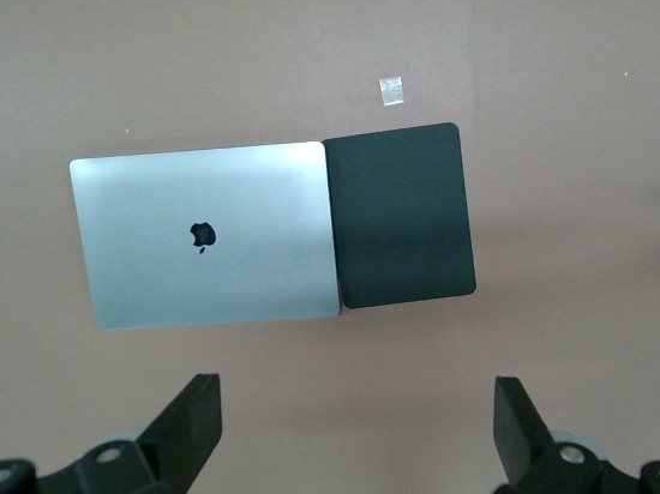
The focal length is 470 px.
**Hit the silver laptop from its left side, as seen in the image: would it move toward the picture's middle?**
Yes.

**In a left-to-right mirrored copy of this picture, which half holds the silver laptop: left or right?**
Right.

